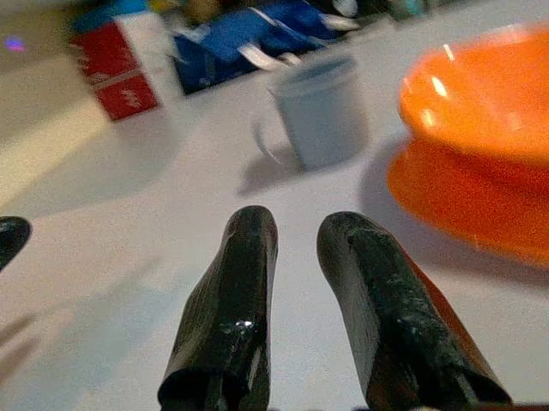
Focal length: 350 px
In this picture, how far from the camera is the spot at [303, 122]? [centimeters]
29.2
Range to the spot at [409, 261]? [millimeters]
70
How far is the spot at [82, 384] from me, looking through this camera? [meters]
0.200
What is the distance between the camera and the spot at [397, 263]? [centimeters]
6.8
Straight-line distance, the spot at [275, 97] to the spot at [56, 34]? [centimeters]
82.6
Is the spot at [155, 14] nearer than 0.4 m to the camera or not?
nope
